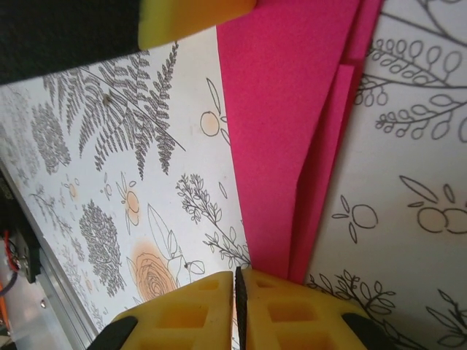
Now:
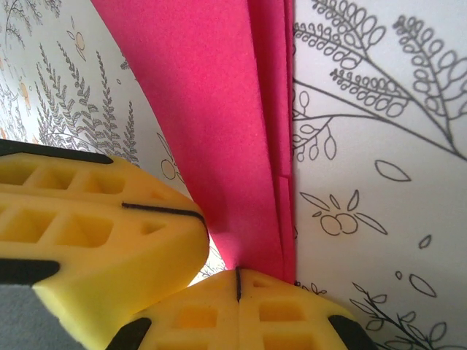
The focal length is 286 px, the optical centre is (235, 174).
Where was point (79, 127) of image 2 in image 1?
hidden
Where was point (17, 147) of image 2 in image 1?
moved
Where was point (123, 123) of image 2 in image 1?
[160, 61]
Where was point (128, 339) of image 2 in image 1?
on the gripper
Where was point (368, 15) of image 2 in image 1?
out of view
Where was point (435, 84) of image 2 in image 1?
out of view
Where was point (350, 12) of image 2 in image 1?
out of view
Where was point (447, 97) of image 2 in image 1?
out of view
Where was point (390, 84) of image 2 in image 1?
out of view
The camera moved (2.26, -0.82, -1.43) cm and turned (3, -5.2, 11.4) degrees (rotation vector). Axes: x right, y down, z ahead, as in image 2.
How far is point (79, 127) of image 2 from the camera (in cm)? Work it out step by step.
In image 1: hidden, so can't triangulate
Depth by eye: about 15.6 cm
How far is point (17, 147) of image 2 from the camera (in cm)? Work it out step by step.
In image 1: it moved, so can't triangulate
Depth by eye: about 8.4 cm
